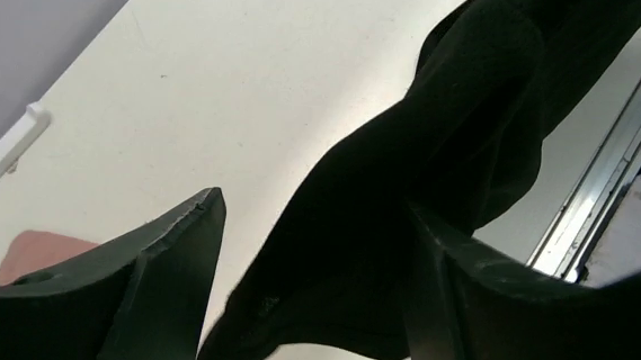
Q1. Which way is the fabric at pixel [512, 61] from the fingertips, left or right, and how far?
A1. Right: 0.049 m.

